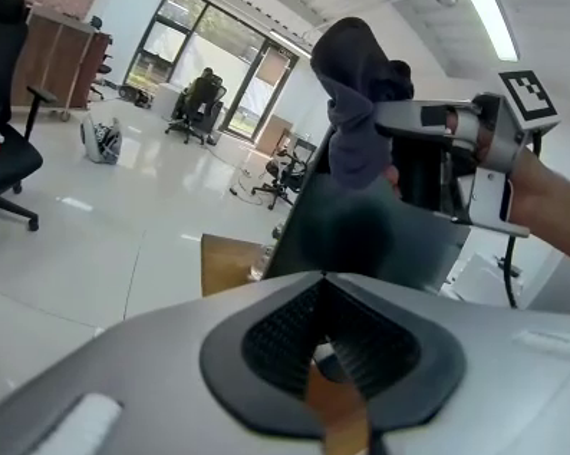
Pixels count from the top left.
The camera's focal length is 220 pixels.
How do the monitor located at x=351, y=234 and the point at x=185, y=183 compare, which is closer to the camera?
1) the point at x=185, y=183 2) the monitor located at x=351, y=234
2) the monitor located at x=351, y=234
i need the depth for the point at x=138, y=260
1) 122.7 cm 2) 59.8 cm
1) 122.7 cm
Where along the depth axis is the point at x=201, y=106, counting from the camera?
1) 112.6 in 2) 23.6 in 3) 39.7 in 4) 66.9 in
1) 112.6 in
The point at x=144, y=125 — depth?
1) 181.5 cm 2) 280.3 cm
2) 280.3 cm
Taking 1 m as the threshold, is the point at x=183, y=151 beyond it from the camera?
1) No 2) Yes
2) Yes
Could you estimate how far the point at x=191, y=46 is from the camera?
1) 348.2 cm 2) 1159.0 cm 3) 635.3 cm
1) 348.2 cm
